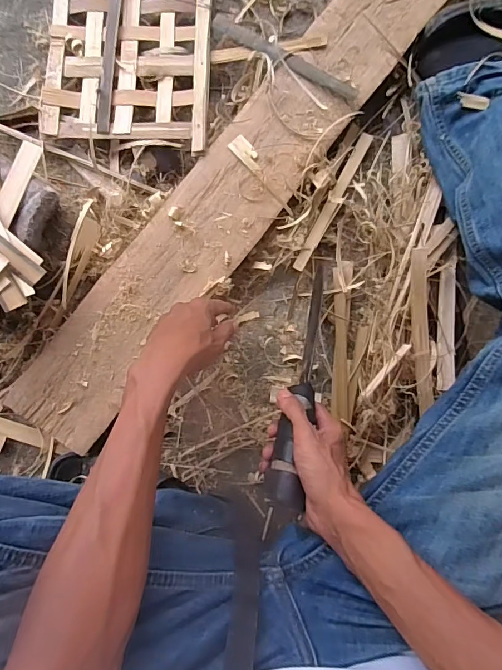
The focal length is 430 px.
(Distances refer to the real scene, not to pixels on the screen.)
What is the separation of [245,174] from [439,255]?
27.4 centimetres

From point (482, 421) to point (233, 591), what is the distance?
272 millimetres

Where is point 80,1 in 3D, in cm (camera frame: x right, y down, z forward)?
(-24.2, -47.4, 56.5)

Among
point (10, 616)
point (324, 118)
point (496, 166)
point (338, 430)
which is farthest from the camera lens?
point (324, 118)

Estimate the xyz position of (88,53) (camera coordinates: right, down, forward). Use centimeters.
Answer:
(-22.8, -39.5, 56.1)

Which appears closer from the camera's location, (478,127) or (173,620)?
(173,620)

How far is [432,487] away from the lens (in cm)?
42.4

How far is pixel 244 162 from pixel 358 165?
0.559 feet

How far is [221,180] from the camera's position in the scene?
1.831ft

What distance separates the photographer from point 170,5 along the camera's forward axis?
573 millimetres

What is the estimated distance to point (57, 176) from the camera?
0.57 meters

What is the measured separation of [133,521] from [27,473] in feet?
1.12

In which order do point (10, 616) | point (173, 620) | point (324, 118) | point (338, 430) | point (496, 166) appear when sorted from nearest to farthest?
point (10, 616), point (173, 620), point (338, 430), point (496, 166), point (324, 118)

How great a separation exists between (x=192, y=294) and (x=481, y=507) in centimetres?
37.9

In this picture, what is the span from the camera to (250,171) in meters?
0.56

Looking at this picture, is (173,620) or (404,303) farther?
(404,303)

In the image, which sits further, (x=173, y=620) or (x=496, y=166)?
(x=496, y=166)

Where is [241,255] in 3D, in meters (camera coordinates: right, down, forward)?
(-0.014, -0.108, 0.567)

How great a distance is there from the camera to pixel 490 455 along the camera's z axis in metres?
0.41

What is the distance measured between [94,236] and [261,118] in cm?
27.5

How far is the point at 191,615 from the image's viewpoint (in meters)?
0.36

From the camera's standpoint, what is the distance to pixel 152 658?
34.0cm

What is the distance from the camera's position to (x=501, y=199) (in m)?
0.50
